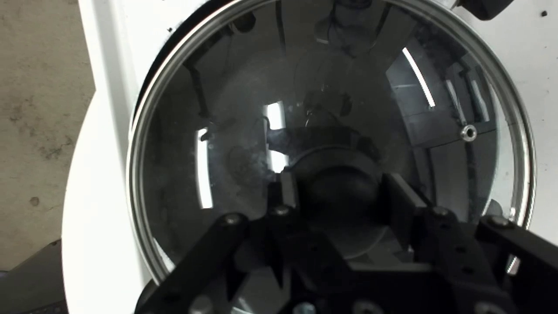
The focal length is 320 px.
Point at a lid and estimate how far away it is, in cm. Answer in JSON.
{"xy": [293, 77], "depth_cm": 19.8}
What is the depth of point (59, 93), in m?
1.160
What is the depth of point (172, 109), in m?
0.205
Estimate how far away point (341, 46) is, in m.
0.197
